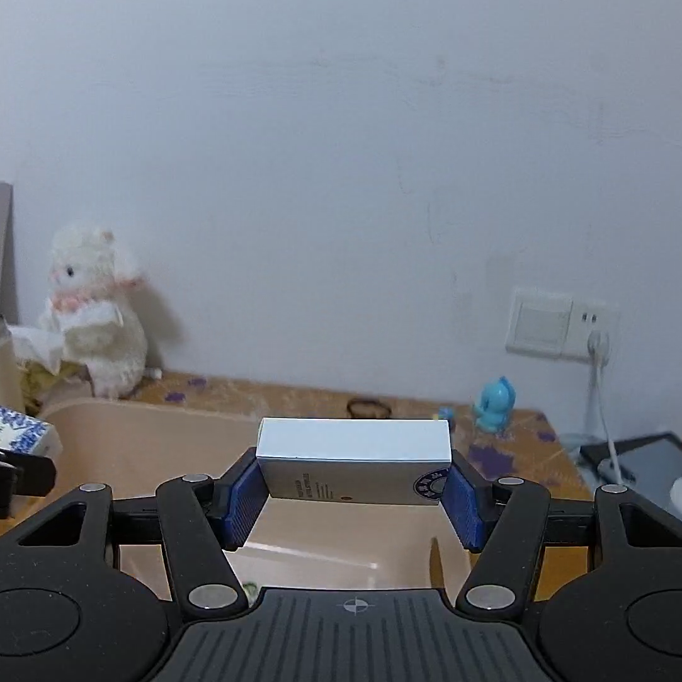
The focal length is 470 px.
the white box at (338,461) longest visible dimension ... 5 cm.
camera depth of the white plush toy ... 51 cm.
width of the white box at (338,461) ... 2 cm.
